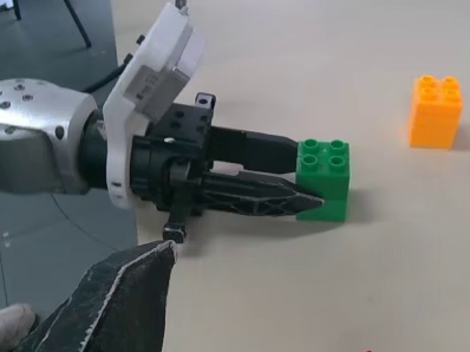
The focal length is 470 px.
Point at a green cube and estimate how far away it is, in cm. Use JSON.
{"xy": [321, 161], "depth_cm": 26.9}
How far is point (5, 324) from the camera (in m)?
0.970
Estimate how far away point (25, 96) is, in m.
0.258
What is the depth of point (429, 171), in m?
0.318
